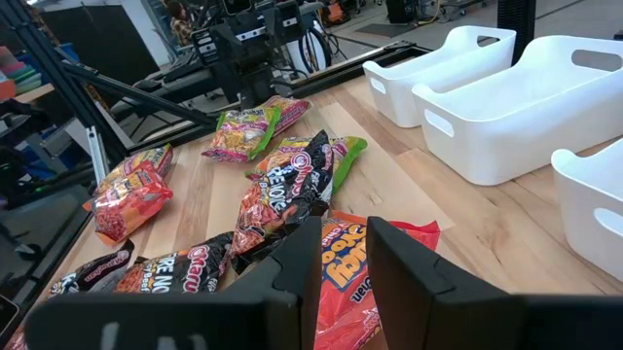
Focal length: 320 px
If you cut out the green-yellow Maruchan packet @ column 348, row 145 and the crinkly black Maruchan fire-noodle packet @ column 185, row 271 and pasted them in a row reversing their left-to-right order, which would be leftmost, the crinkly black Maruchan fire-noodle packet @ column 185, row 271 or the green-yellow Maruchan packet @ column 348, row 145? the green-yellow Maruchan packet
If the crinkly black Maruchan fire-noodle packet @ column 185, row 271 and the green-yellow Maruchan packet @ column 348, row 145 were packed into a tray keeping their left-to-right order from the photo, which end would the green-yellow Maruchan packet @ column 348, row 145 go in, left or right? right
